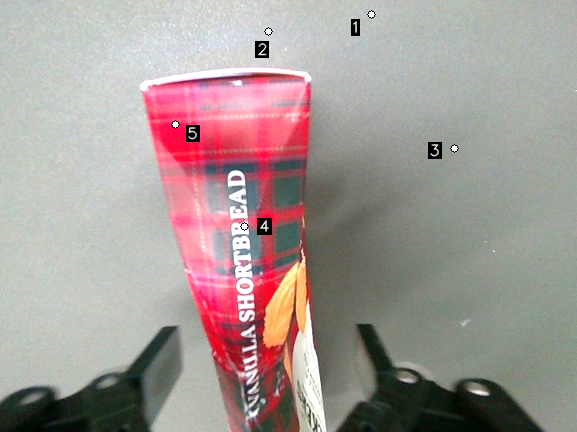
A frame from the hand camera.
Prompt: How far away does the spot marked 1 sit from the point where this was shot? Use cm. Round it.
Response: 17 centimetres.

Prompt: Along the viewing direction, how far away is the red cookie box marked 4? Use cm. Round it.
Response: 9 centimetres.

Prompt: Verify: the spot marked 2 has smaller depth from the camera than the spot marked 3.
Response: Yes.

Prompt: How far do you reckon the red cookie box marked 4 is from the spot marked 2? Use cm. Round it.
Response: 13 centimetres.

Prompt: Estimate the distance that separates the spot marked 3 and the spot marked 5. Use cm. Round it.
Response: 17 centimetres.

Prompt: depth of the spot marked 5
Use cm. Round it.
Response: 8 centimetres.

